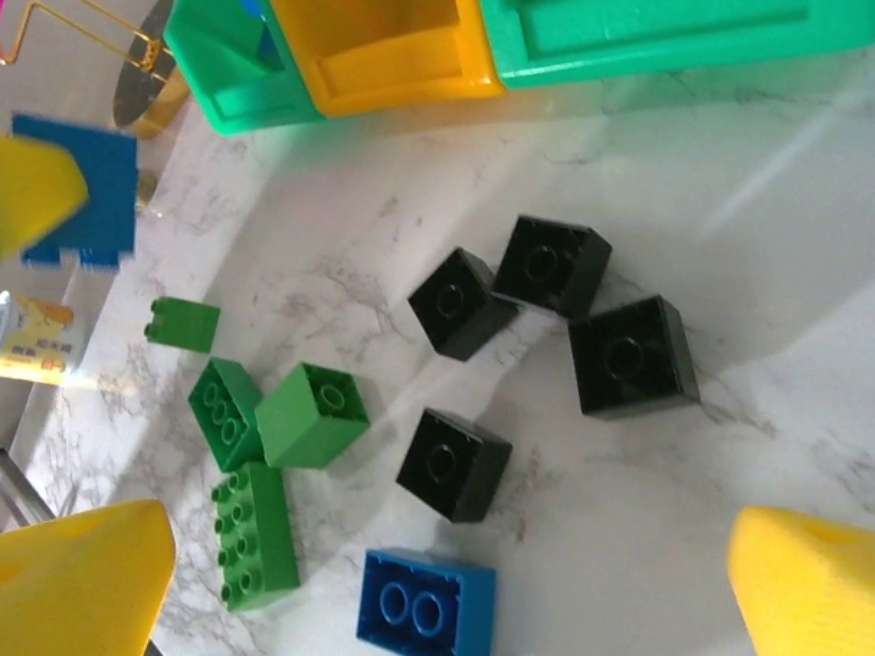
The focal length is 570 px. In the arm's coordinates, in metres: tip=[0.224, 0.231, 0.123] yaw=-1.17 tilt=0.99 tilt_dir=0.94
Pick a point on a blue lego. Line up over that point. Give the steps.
Blue lego: at (426, 604)
Going straight down, the gripper lands at: (672, 533)
Offset right in the image ~ -0.084 m
Offset up in the image ~ -0.023 m
Image right, in the arm's axes = (cos(yaw), sin(yaw)) = (cos(-1.17), sin(-1.17)) = (0.390, -0.921)
Image up, in the arm's axes = (-sin(yaw), cos(yaw)) = (0.921, 0.390)
Move = offset right * image right + offset up * image up = -0.084 * (0.390, -0.921) + (-0.023) * (0.921, 0.390) = (-0.054, 0.068) m
Goal = tip + move = (0.224, 0.231) + (-0.054, 0.068) = (0.170, 0.299) m
Distance to move = sqrt((-0.054)**2 + 0.068**2) = 0.087 m
Lined up already (within 0.02 m)? 0.087 >= 0.02, so no
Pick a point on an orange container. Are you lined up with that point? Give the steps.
Orange container: at (413, 59)
Going straight down, the gripper lands at: (672, 533)
Offset right in the image ~ -0.069 m
Offset up in the image ~ 0.193 m
Image right, in the arm's axes = (cos(yaw), sin(yaw)) = (cos(-1.17), sin(-1.17)) = (0.390, -0.921)
Image up, in the arm's axes = (-sin(yaw), cos(yaw)) = (0.921, 0.390)
Move = offset right * image right + offset up * image up = -0.069 * (0.390, -0.921) + 0.193 * (0.921, 0.390) = (0.151, 0.139) m
Goal = tip + move = (0.224, 0.231) + (0.151, 0.139) = (0.375, 0.370) m
Distance to move = sqrt(0.151**2 + 0.139**2) = 0.205 m
Lined up (within 0.02 m)? 0.205 >= 0.02, so no
